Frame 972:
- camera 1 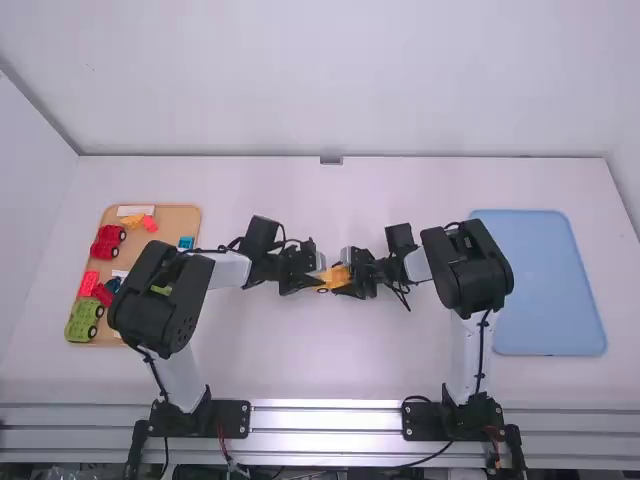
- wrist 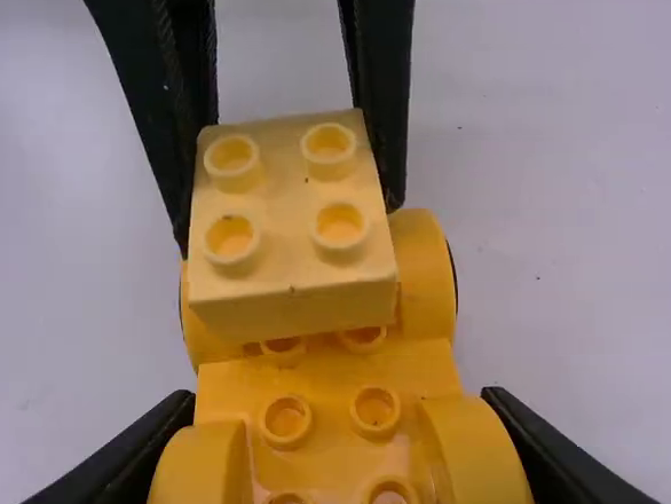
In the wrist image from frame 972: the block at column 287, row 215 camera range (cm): 8
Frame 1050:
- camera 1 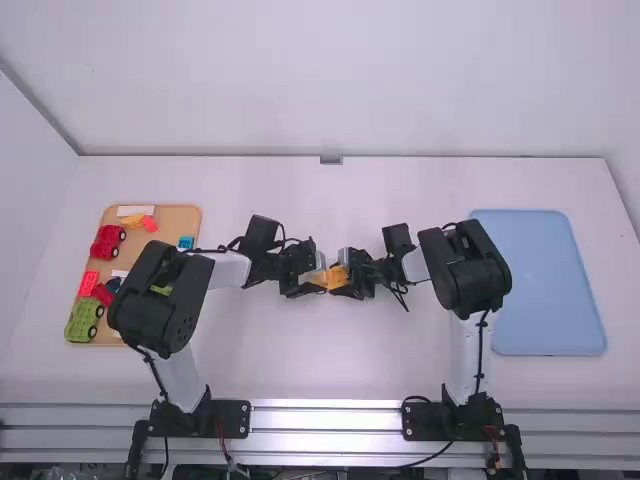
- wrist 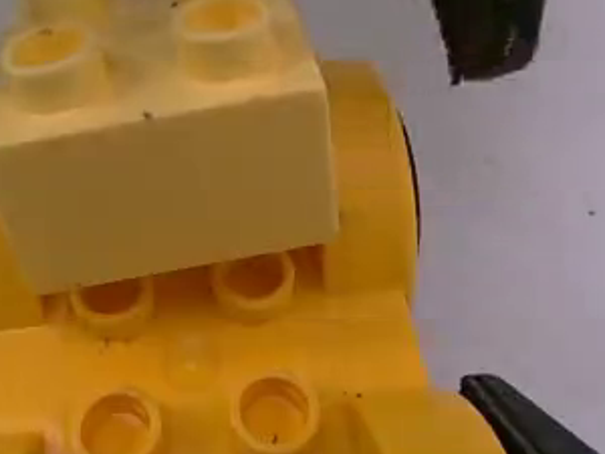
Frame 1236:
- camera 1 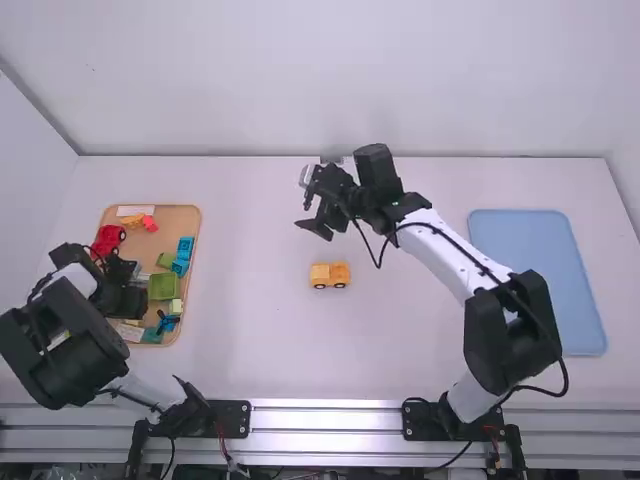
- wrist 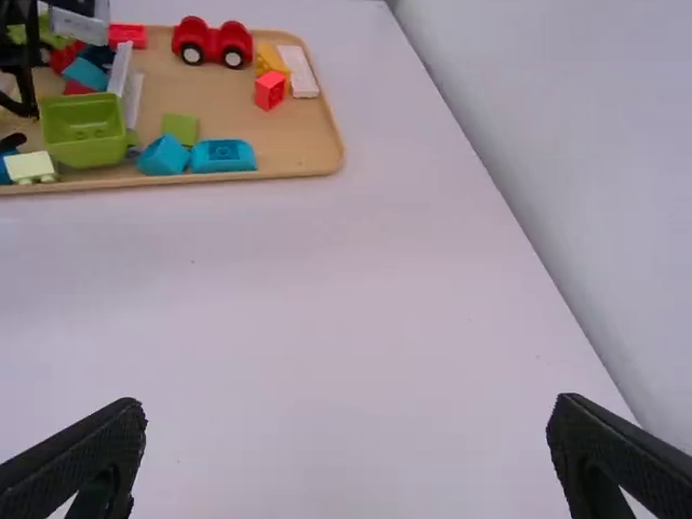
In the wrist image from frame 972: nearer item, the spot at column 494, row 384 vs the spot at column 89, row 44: spot at column 494, row 384
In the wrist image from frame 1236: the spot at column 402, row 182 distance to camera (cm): 48
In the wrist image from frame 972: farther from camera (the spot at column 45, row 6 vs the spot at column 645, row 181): spot at column 45, row 6
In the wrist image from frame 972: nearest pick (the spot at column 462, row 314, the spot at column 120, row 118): spot at column 462, row 314
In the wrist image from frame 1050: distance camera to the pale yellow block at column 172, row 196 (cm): 8
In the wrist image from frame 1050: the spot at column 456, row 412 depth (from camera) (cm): 8
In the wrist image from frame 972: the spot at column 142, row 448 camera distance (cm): 7
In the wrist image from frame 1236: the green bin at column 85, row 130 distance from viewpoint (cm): 40
